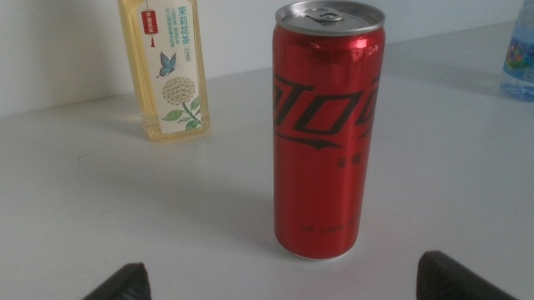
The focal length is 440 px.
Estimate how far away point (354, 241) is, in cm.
28.9
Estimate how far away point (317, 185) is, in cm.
25.0
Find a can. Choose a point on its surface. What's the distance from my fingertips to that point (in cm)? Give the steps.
Where the fingertips would meet: pixel (290, 285), depth ≈ 11.9 cm
Can: pixel (327, 132), depth ≈ 22.8 cm
Forward = object depth - fingertip depth = 22.8 - 11.9 = 10.9 cm
Right of the fingertips ≈ 2.3 cm
Down from the fingertips ≈ -5.2 cm
Total distance = √(forward² + right² + down²) = √(10.9² + 2.3² + (-5.2)²) = 12.3 cm
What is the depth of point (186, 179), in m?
0.357
